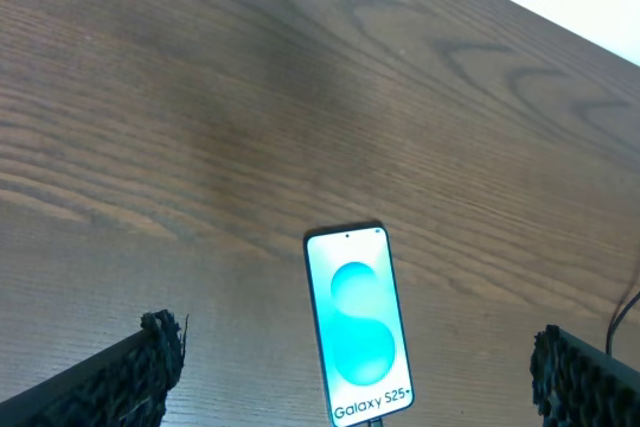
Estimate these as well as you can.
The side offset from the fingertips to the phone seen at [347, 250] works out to 0.008 meters to the left.
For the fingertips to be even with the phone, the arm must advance 0.208 meters.
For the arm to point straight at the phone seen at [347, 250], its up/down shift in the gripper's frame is 0.099 meters down.
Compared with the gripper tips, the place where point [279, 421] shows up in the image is lower.
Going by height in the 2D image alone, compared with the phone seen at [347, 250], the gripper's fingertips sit lower.
